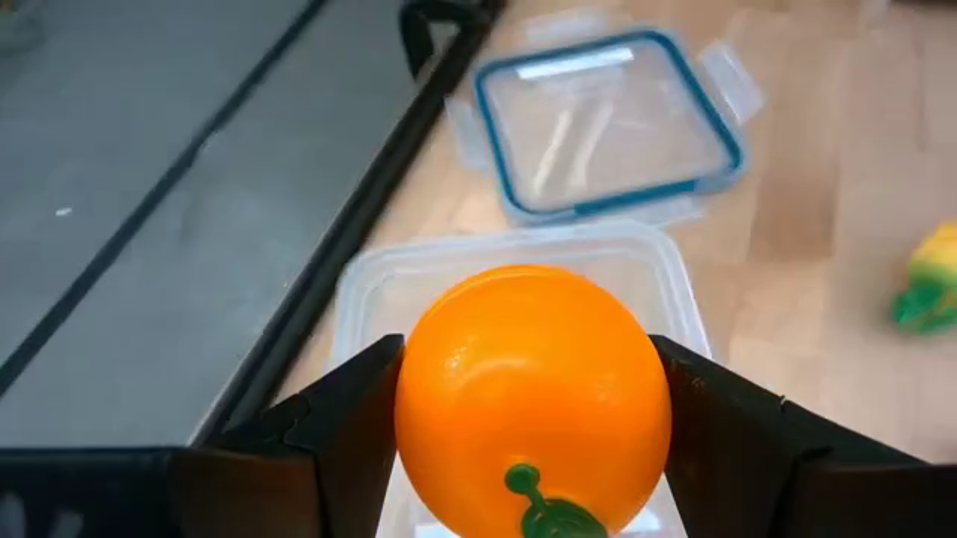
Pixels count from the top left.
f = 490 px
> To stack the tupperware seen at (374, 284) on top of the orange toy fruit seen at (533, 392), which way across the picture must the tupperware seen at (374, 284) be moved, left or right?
right
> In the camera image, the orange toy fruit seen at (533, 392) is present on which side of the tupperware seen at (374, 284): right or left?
right
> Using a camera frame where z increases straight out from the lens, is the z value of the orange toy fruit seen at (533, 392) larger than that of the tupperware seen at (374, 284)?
no
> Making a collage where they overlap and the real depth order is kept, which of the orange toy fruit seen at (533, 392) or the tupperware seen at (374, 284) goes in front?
the orange toy fruit
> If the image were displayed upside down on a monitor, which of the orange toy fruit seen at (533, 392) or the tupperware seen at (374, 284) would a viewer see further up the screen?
the orange toy fruit
